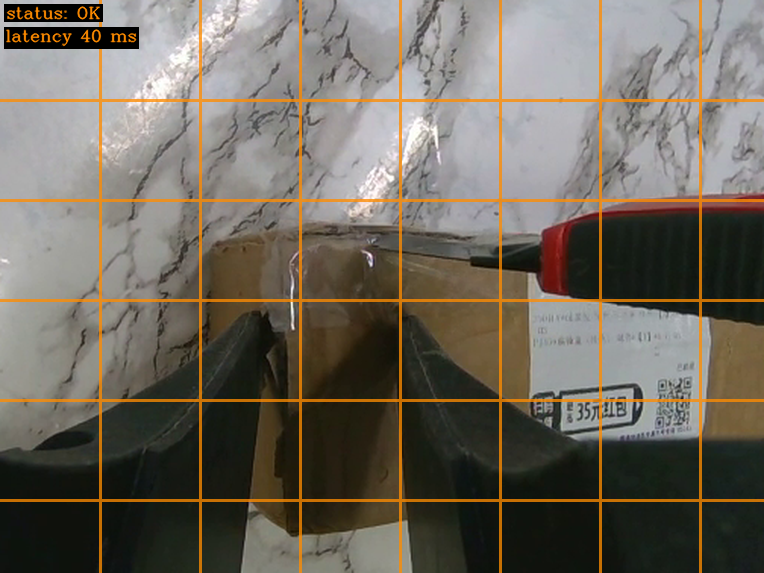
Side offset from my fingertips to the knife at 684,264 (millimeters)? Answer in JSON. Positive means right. {"right_mm": 56}
